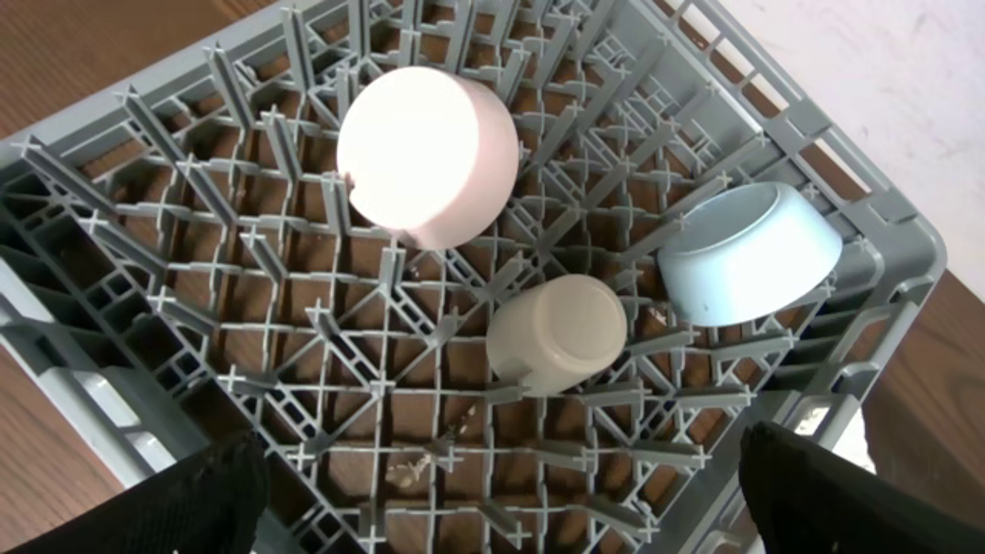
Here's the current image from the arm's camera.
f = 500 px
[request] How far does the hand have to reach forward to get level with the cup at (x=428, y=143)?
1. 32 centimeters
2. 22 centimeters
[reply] 2.
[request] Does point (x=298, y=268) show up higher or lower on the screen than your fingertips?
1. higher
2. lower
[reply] 1.
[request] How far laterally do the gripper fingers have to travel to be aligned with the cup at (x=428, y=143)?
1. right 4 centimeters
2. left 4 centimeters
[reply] 2.
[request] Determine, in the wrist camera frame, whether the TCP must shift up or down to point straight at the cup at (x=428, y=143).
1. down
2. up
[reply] 2.
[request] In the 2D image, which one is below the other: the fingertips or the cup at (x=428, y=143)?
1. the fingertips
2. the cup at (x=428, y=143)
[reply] 1.
